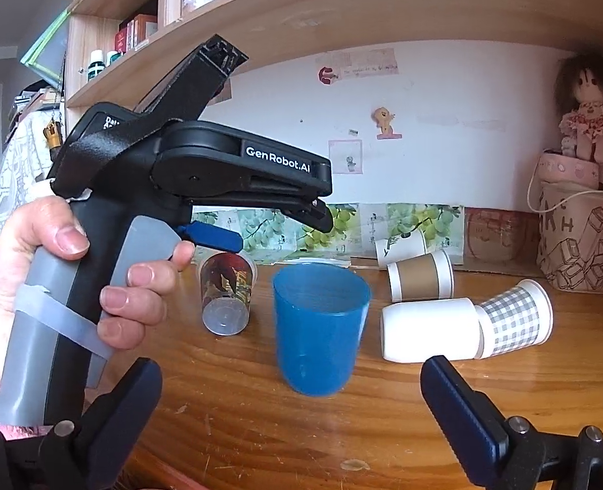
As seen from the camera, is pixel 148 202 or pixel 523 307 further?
pixel 523 307

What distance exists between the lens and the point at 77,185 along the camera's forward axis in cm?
9.5

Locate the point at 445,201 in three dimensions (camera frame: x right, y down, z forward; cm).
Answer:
(27.6, -8.8, 55.1)

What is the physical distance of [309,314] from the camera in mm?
203

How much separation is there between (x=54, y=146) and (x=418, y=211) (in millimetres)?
828

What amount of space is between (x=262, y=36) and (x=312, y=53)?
0.151m

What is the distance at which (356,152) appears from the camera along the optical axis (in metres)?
0.605

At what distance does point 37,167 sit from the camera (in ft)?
1.756

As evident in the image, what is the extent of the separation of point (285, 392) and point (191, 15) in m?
0.502

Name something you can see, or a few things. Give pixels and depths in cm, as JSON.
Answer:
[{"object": "wooden desk", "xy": [338, 438], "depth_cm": 19.5}, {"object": "blue plastic cup", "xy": [319, 326], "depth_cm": 20.4}]

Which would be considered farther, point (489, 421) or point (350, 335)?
point (350, 335)

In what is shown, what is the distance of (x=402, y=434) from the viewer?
0.190m

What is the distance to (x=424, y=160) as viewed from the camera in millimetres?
550

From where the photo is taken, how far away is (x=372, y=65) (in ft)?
1.772

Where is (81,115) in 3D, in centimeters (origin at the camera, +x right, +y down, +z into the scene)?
(-53.3, -33.3, 57.8)

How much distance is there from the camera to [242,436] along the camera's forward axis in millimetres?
202

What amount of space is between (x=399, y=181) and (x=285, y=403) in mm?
476

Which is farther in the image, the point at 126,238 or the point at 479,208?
the point at 479,208
